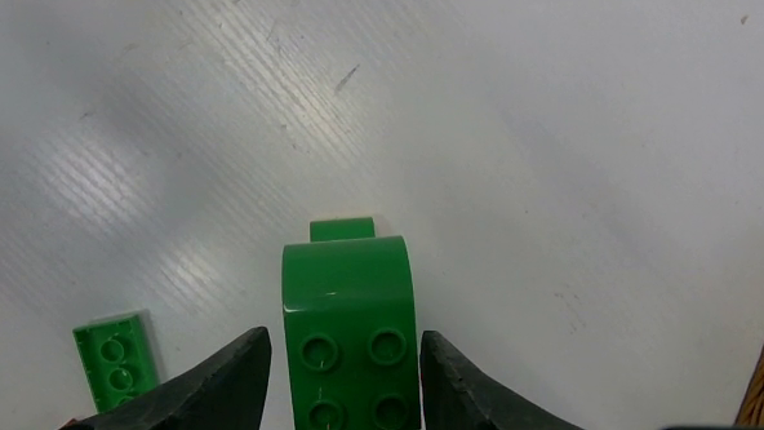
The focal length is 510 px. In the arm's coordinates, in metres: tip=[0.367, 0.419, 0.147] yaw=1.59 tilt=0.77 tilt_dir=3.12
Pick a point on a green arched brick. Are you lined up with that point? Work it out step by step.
Green arched brick: at (349, 338)
Where the gripper would land if lowered vertically: (343, 340)
Offset right in the image ≈ 0.002 m
Offset up in the image ≈ 0.003 m
Image right, in the arm's axes = (cos(yaw), sin(yaw)) = (cos(1.59), sin(1.59)) = (-0.019, 1.000)
Image up, in the arm's axes = (-sin(yaw), cos(yaw)) = (-1.000, -0.019)
Move = offset right · image right + offset up · image up = 0.002 · (-0.019, 1.000) + 0.003 · (-1.000, -0.019) = (-0.003, 0.002) m
Target = tip + move = (0.367, 0.419) + (-0.003, 0.002) = (0.364, 0.421) m
Length of the move = √((-0.003)² + 0.002²) = 0.004 m
Lined up (within 0.02 m)? 0.004 < 0.02, so yes
